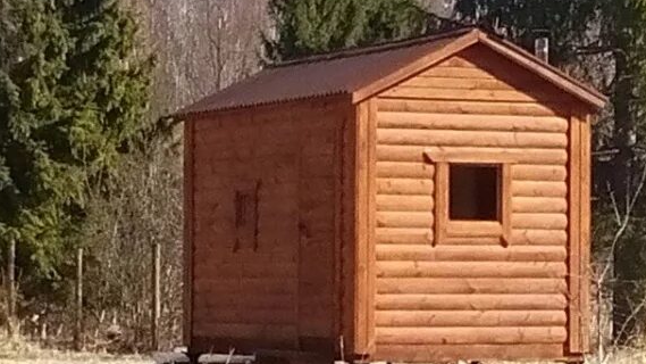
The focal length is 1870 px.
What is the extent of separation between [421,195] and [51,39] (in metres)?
12.4

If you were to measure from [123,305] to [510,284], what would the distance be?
44.4 ft

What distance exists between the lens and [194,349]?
2129 centimetres

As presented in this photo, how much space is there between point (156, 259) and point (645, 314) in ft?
24.0

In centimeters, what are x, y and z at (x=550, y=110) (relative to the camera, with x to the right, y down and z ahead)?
(235, -74, 1935)

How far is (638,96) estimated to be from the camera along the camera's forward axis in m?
26.5

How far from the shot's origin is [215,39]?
160ft

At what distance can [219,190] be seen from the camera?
21257 millimetres

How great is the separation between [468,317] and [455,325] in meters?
0.16

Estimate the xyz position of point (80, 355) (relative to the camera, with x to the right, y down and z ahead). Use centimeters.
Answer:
(-346, 248, 2702)

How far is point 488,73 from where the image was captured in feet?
62.5

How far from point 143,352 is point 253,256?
861cm

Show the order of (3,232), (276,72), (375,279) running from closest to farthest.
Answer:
(375,279) < (276,72) < (3,232)

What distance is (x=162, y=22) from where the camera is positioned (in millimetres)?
50779

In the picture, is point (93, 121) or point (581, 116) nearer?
point (581, 116)

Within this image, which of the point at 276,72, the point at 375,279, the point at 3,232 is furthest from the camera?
the point at 3,232

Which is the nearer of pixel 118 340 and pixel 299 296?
pixel 299 296

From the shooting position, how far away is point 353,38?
32.8 metres

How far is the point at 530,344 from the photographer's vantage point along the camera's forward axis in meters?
19.2

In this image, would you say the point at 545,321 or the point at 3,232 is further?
the point at 3,232

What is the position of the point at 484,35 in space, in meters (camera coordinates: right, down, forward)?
(1.62, -1.47, 18.86)

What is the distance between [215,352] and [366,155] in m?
3.59

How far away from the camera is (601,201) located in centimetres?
2825
